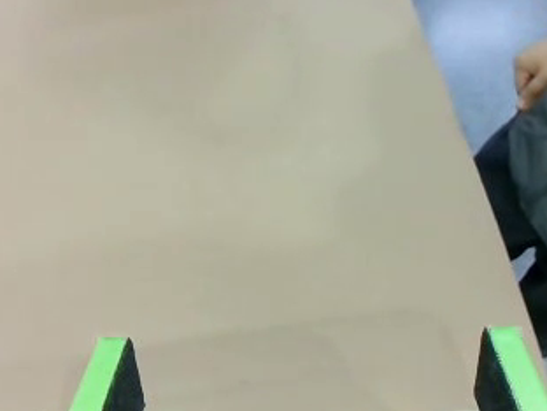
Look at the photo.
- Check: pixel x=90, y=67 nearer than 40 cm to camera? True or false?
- false
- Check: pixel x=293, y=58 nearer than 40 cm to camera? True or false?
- false
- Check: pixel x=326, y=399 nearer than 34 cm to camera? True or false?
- false
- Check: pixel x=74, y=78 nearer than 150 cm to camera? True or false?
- true
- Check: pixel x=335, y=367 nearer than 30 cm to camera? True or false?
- false
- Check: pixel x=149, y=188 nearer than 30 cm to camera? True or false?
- false
